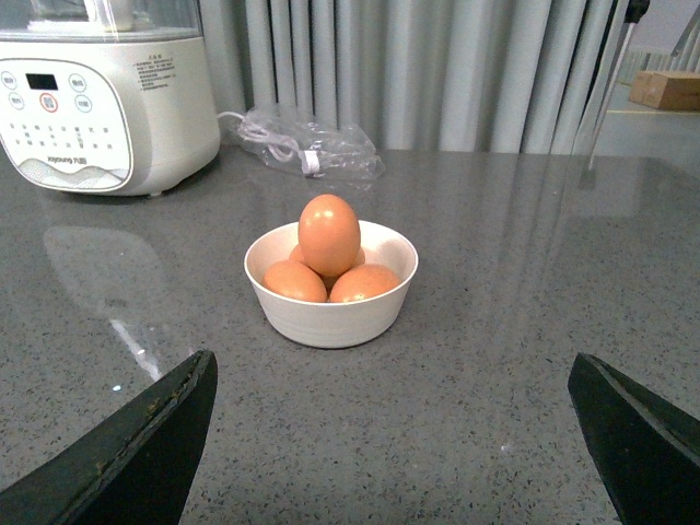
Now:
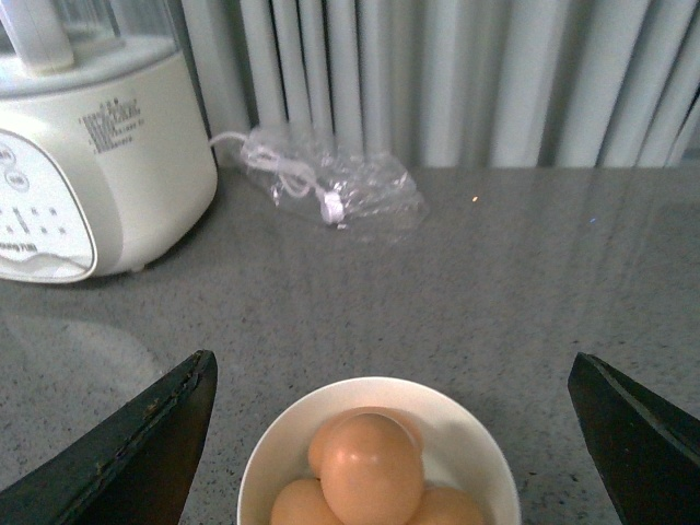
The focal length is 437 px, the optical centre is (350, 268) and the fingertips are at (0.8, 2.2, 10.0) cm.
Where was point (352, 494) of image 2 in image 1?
[316, 236]
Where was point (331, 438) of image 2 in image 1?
[304, 212]
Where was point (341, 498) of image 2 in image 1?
[309, 241]
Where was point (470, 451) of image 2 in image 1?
[394, 251]
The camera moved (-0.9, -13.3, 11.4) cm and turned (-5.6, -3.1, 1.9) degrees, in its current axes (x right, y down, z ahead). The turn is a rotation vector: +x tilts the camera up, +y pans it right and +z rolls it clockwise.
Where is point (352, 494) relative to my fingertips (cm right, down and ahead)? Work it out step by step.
In image 1: (316, 236)
Lens distortion: small
With the camera's turn undone = (316, 236) rotated by (5.6, 3.1, -1.9) degrees = (338, 194)
Disparity in y = 194 - 494 = -300 px
Pixels from centre = 194 - 268 = -74 px
Depth = (focal length * move down - pixels from centre * move ahead) / disparity = (437 * (-13.3) - (-74) * 11.4) / (-300) = (-5812.1 - (-843.6)) / (-300) = -4968.5 / (-300) = 16.6 cm
Right of the camera = (x - centre x) * depth / focal length = (352 - 350) * 16.6 / 437 = 0.1 cm
Down from the camera = (y - centre y) * depth / focal length = (494 - 268) * 16.6 / 437 = 8.6 cm
Offset = (right, down, depth) - fingertips = (0.1, 8.6, 16.6) - (0.8, 2.2, 10.0) = (-0.7, 6.4, 6.6) cm
Between the fingers? no
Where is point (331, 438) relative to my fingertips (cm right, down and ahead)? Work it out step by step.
In image 1: (304, 212)
Lens distortion: small
With the camera's turn undone = (304, 212) rotated by (5.6, 3.1, -1.9) degrees = (325, 169)
Disparity in y = 169 - 438 = -269 px
Pixels from centre = 169 - 268 = -99 px
Depth = (focal length * move down - pixels from centre * move ahead) / disparity = (437 * (-13.3) - (-99) * 11.4) / (-269) = (-5812.1 - (-1128.6)) / (-269) = -4683.5 / (-269) = 17.4 cm
Right of the camera = (x - centre x) * depth / focal length = (331 - 350) * 17.4 / 437 = -0.8 cm
Down from the camera = (y - centre y) * depth / focal length = (438 - 268) * 17.4 / 437 = 6.8 cm
Offset = (right, down, depth) - fingertips = (-0.8, 6.8, 17.4) - (0.8, 2.2, 10.0) = (-1.6, 4.6, 7.4) cm
Between the fingers? no
